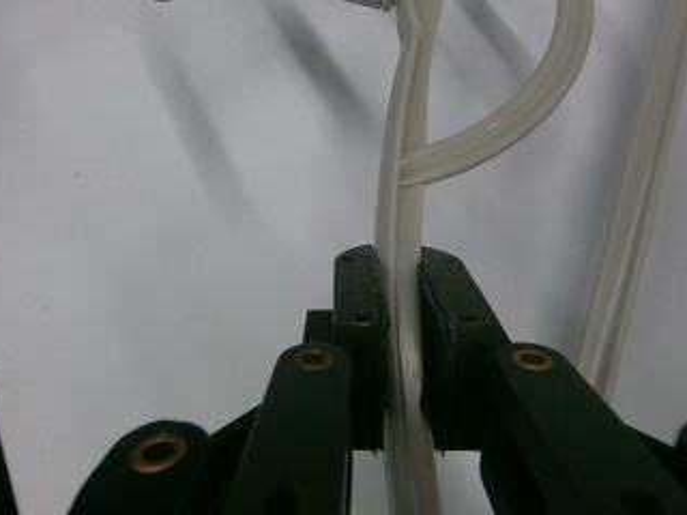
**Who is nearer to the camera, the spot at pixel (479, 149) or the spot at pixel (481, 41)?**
the spot at pixel (479, 149)

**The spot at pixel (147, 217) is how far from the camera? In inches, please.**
6.6 inches

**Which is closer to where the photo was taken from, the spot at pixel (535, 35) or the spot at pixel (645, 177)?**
the spot at pixel (645, 177)

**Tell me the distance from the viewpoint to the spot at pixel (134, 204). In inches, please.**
6.7 inches

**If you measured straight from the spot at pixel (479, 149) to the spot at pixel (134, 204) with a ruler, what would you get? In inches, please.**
5.0 inches

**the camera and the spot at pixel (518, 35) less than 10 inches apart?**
yes

